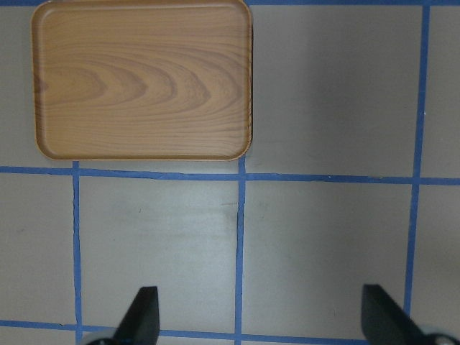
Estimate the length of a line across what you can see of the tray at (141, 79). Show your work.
Physical span ≈ 31.0 cm
Edge pixels: (34, 80), (251, 80)
Apparent span = 251 − 34 = 217 px
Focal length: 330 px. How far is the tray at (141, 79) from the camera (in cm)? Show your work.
Depth = focal length × physical span ÷ apparent span = 330 × 31.0 ÷ 217 = 47.1 cm
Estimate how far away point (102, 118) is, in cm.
47.6
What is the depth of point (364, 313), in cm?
14.4
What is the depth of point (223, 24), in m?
0.455
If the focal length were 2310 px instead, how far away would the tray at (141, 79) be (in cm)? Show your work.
Depth = focal length × physical span ÷ apparent span = 2310 × 31.0 ÷ 217 = 330.0 cm
